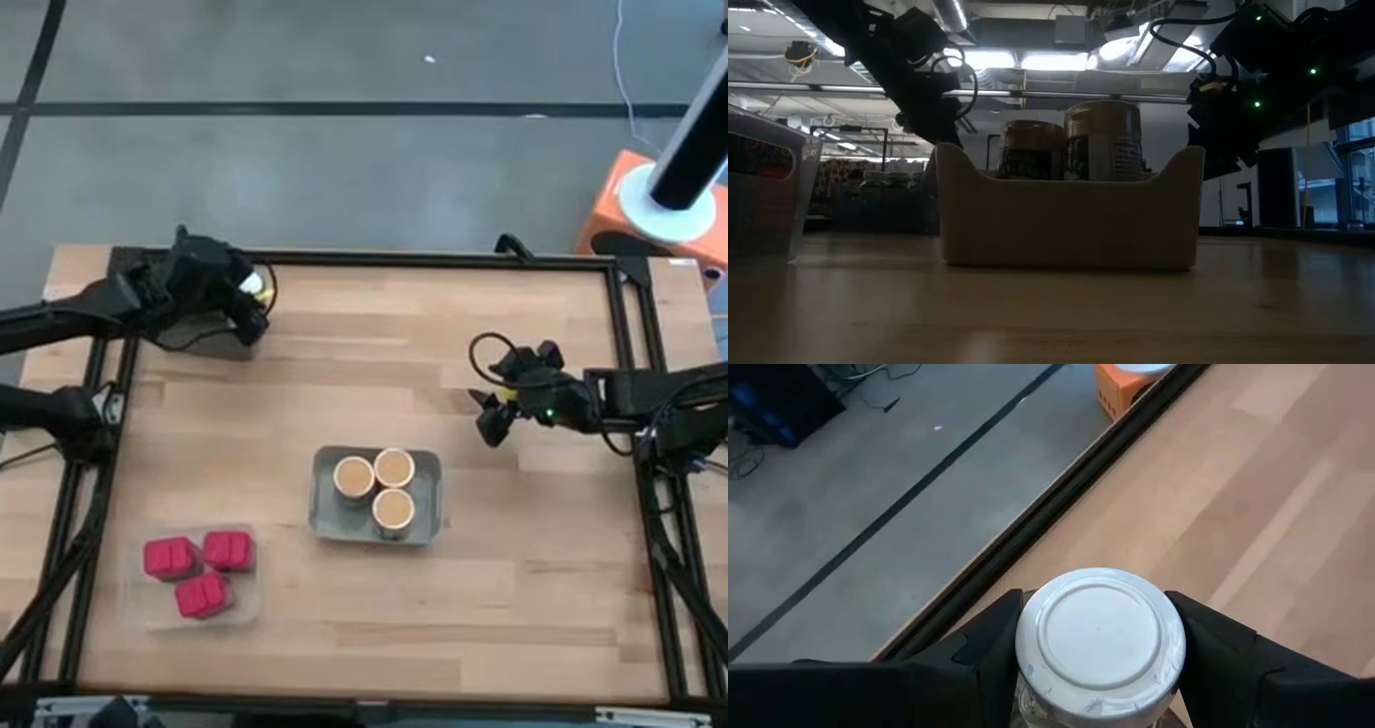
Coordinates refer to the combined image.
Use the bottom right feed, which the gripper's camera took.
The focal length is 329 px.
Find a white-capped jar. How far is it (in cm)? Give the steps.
Position in the image: (1101, 636)
Edges: (1015, 647), (1185, 647)
Size in pixels = 1185 - 1015 = 170 px
True size ≈ 4.4 cm
Distance = focal length × true size / size in pixels = 329 × 4.4 / 170 = 8.5 cm
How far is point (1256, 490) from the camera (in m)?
0.283
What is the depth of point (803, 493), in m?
1.935
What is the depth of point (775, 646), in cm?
143.8
